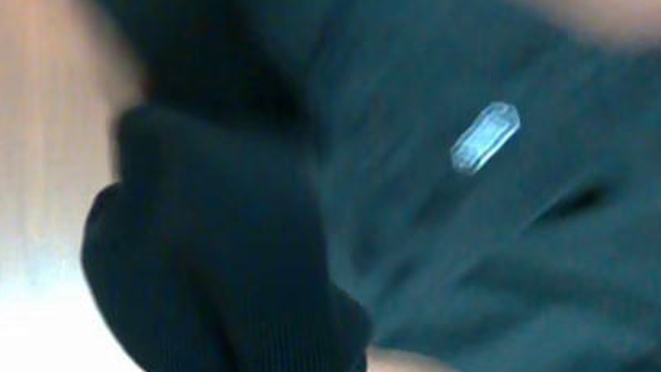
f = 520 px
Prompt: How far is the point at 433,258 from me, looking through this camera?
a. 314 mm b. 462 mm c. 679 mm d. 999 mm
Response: a. 314 mm

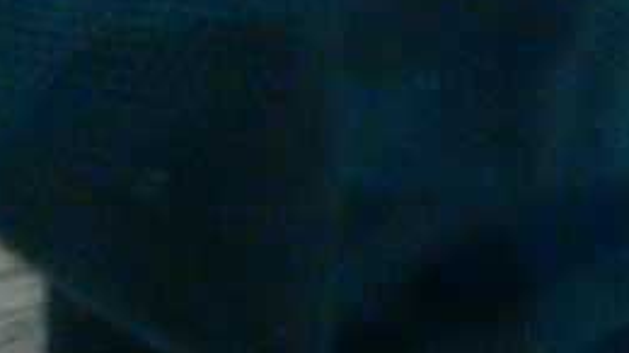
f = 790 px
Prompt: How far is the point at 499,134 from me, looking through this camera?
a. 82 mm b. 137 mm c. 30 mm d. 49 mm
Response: a. 82 mm

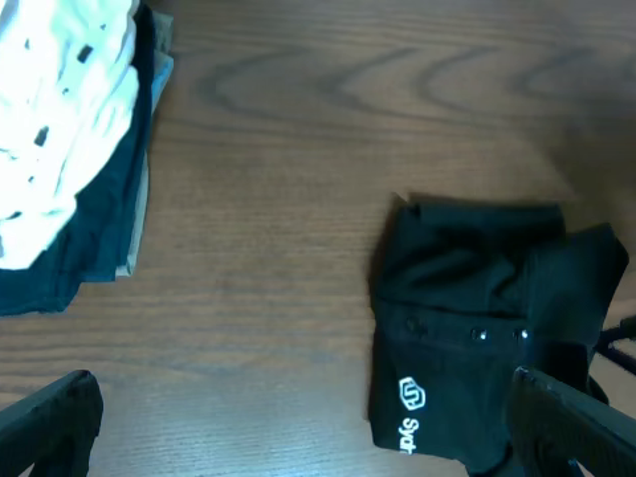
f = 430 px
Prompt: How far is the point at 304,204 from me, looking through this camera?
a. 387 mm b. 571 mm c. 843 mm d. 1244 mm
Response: a. 387 mm

